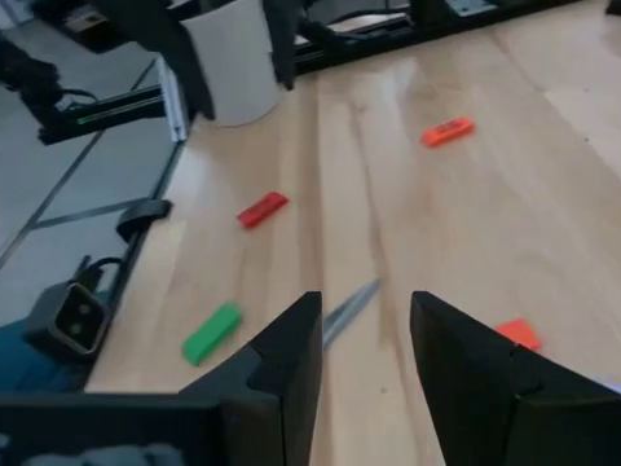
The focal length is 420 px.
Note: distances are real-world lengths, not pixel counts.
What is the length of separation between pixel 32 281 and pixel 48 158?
4.539ft

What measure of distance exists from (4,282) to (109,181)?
76.3 centimetres

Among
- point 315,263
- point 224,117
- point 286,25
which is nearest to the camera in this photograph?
point 286,25

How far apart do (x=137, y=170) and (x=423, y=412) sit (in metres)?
2.549

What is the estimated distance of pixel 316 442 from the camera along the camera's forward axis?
9.20 inches

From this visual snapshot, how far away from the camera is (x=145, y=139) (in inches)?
109.73

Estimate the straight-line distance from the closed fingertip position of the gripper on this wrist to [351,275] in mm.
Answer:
208

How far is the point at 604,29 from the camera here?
474 millimetres

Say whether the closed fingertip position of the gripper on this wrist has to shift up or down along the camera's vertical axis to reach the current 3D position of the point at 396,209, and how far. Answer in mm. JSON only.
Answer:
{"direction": "up", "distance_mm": 39}

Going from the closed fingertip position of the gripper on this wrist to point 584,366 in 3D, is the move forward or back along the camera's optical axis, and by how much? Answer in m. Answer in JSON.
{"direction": "forward", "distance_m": 0.112}

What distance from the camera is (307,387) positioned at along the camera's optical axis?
76 mm

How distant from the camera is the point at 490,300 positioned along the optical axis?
0.871 ft

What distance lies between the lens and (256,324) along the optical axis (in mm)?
307

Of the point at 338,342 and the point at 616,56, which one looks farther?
the point at 616,56

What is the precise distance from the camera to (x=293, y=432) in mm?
66

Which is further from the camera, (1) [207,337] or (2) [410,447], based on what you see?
(1) [207,337]

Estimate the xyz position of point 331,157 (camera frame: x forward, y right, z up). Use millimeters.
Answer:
(439, 23, 79)

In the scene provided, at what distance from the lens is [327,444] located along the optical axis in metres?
0.231

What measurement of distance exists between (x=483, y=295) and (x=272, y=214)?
20.5 centimetres

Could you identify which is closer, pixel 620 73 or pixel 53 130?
pixel 620 73

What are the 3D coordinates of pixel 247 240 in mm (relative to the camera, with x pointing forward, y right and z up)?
(379, -56, -6)

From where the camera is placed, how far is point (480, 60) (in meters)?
0.503

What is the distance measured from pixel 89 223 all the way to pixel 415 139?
7.069ft

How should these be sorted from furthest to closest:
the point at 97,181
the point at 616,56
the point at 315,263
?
the point at 97,181 → the point at 616,56 → the point at 315,263

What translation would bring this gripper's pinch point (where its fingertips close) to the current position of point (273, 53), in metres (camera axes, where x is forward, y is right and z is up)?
(0.102, -0.033, 0.109)

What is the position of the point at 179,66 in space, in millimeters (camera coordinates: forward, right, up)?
(220, -68, 86)

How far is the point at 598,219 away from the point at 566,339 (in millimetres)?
105
